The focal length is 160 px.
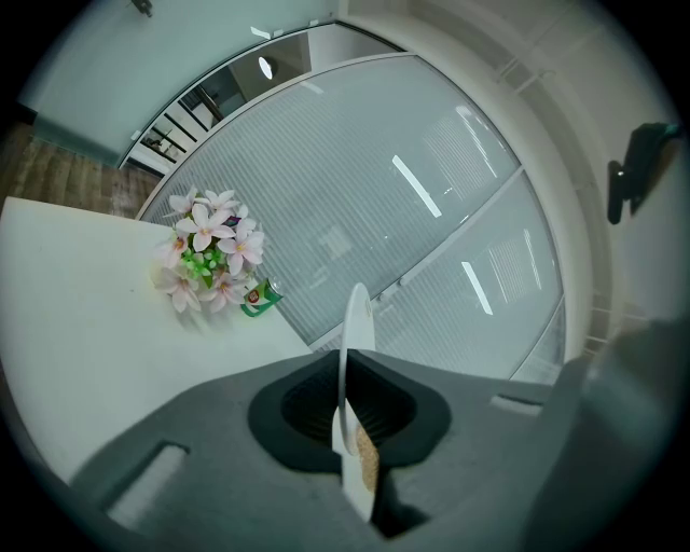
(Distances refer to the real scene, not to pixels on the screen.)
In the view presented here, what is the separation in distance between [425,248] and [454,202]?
27.0cm

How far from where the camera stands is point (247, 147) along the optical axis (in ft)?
1.777

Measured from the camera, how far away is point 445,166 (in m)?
0.597

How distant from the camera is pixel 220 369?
208mm

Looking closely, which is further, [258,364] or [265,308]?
[265,308]

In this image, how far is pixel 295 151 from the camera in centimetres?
55.8

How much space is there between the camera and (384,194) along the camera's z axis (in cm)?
59.1

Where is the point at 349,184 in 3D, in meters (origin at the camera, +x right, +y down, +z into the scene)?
(0.020, -0.339, 0.581)

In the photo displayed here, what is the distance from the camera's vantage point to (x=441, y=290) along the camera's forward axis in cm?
62.2

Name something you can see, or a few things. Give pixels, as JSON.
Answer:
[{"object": "white plate", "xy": [357, 325]}]

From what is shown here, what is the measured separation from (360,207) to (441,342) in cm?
67.8

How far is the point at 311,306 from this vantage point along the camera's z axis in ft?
1.973

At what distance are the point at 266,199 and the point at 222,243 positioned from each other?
0.481m

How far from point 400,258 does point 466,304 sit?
0.394 meters

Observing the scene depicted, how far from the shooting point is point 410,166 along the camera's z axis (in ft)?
1.933

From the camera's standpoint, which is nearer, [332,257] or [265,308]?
[265,308]

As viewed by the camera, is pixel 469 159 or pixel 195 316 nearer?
pixel 195 316

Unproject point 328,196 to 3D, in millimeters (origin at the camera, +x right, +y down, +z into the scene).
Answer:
(-62, -288, 579)
